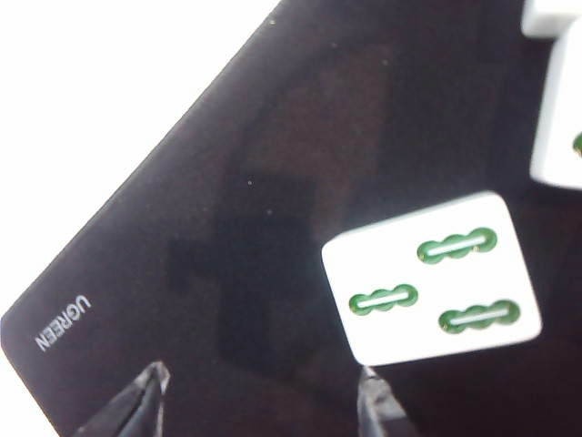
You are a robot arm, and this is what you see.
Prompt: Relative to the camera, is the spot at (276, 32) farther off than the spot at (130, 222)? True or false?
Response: false

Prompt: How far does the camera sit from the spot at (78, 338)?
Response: around 16.5 cm

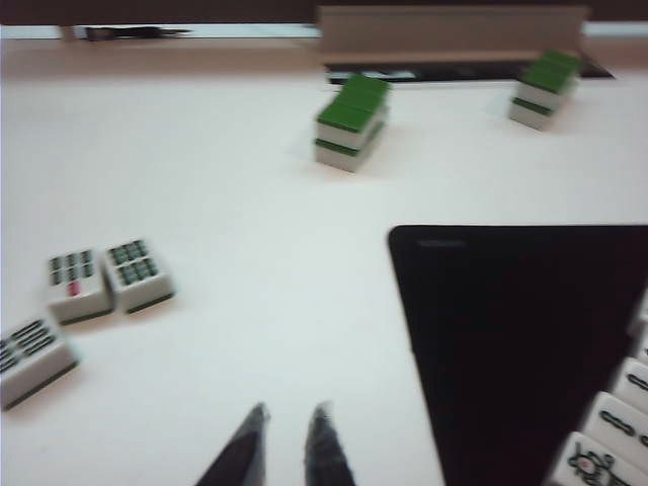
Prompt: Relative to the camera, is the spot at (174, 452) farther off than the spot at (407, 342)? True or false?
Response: false

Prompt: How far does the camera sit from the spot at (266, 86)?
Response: around 54.7 cm

